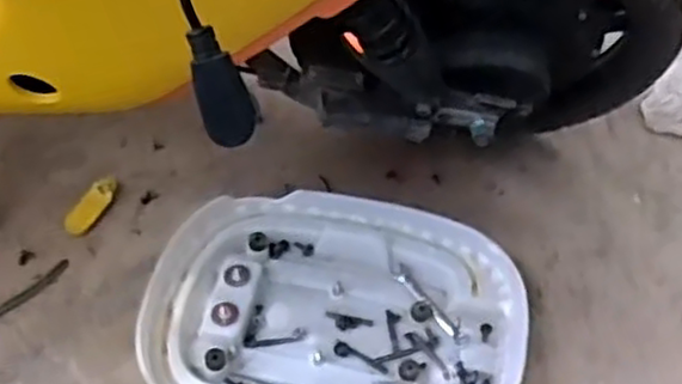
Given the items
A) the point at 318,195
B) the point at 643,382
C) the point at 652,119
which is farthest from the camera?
the point at 652,119

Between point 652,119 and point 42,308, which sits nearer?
point 42,308

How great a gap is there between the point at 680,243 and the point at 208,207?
51.0cm

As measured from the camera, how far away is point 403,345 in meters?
0.81

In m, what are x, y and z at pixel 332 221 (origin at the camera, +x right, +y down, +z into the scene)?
(-0.009, 0.032, 0.881)

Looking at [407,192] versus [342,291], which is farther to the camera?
[407,192]

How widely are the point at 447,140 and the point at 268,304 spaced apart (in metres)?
0.30

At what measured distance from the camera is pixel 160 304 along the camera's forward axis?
2.685 feet

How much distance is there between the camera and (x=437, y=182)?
0.95 metres

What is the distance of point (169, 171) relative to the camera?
0.96 metres

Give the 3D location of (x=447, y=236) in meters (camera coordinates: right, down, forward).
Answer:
(0.109, 0.045, 0.857)

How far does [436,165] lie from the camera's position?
38.06 inches

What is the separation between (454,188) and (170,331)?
1.153 feet

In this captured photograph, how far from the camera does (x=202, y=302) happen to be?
0.83 metres

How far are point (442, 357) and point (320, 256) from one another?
168 millimetres

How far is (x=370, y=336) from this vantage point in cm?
81.6

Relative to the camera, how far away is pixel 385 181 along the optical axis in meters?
0.96

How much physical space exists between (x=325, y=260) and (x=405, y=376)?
0.16 meters

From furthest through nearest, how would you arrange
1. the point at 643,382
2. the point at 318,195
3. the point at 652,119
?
the point at 652,119 > the point at 318,195 > the point at 643,382

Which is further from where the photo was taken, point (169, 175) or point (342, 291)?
point (169, 175)

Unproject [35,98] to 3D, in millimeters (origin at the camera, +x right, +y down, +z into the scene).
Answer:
(-265, -81, 742)

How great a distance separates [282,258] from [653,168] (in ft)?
1.48

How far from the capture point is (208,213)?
891 mm
